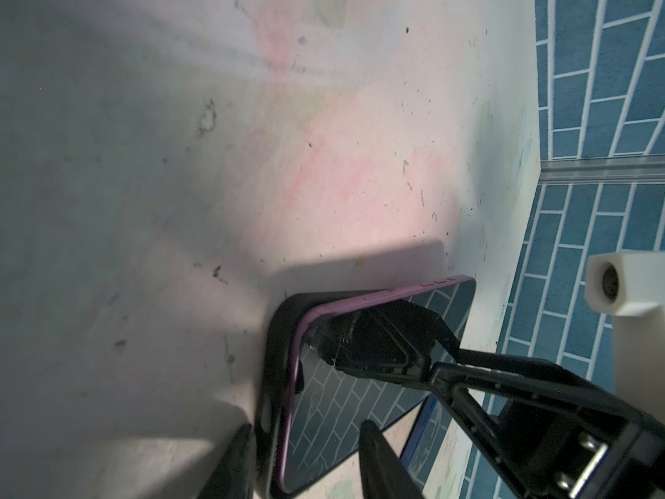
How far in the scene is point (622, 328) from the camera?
153 mm

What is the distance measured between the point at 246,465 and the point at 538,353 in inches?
25.80

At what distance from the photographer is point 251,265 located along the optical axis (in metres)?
0.083

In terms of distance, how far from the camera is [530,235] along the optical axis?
62.4cm

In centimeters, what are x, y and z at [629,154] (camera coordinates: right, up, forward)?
(50.1, 14.9, 54.6)

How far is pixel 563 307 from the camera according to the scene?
0.561 m

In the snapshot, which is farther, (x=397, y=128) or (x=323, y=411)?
(x=397, y=128)

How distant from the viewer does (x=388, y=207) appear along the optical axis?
0.472 ft

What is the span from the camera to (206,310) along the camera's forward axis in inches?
2.87

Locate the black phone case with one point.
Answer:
(274, 354)

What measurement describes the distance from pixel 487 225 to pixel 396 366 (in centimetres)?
24.3

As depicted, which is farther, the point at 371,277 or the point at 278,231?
the point at 371,277

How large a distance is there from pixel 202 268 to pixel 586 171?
2.397 ft

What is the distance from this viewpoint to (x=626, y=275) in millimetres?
146

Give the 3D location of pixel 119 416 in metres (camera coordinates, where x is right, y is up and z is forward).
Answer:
(-0.050, -0.037, 0.058)

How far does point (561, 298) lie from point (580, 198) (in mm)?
184

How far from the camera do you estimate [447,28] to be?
0.554ft

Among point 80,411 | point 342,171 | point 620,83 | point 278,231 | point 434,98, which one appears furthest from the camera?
point 620,83
